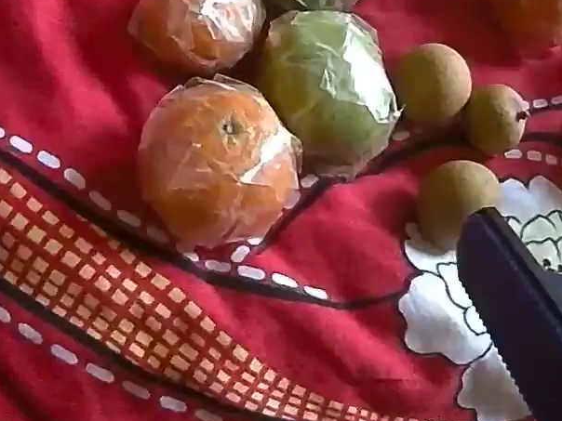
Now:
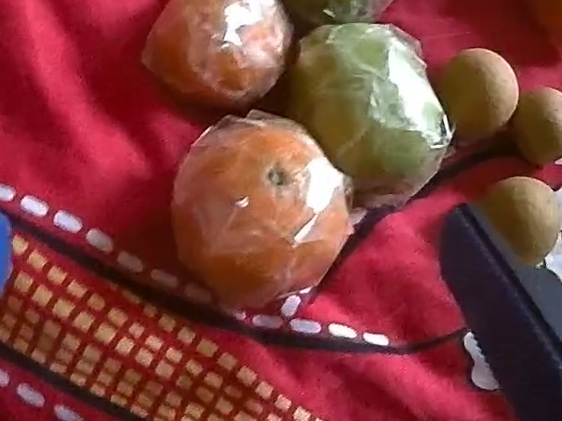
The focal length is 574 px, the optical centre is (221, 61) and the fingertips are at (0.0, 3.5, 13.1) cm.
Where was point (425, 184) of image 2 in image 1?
[373, 158]
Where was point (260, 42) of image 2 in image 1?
[232, 18]
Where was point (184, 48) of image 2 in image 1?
[164, 18]
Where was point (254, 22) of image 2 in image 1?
[228, 1]
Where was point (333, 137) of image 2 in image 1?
[288, 104]
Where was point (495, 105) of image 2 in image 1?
[447, 95]
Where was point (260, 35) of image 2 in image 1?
[232, 13]
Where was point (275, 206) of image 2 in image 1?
[225, 150]
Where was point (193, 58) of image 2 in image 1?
[171, 27]
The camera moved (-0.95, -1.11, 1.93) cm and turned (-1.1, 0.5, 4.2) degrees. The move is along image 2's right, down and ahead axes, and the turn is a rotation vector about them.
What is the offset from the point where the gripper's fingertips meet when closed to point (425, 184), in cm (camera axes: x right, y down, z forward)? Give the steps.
In image 1: (373, 158)
Lens distortion: too large to triangulate
Estimated depth ≈ 15.6 cm
Right of the camera ≈ 5.9 cm
Down from the camera ≈ 3.6 cm
Offset = (right, down, depth) - fingertips = (5.9, 3.6, 15.6) - (0.0, 3.5, 13.1) = (5.9, 0.1, 2.5) cm
Between the fingers? no
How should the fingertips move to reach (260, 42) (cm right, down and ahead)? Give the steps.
In image 1: (232, 18)
Lens distortion: small
Corrected for the turn = (232, 18) rotated by (1.1, -0.5, -4.2) degrees = (223, 6)
Shift in x = 223 - 260 = -37 px
Pixels from centre = 223 - 221 = 2 px
Depth = (focal length * move right - pixels from centre * move ahead) / shift = (574 * (-0.95) - 2 * 1.93) / (-37) = (-545.3 - 3.86) / (-37) = -549.16 / (-37) = 14.8 cm
Right of the camera = (x - centre x) * depth / focal length = (260 - 221) * 14.8 / 574 = 1.0 cm
Down from the camera = (y - centre y) * depth / focal length = (42 - 61) * 14.8 / 574 = -0.5 cm
Offset = (right, down, depth) - fingertips = (1.0, -0.5, 14.8) - (0.0, 3.5, 13.1) = (1.0, -4.0, 1.7) cm
Between the fingers? no
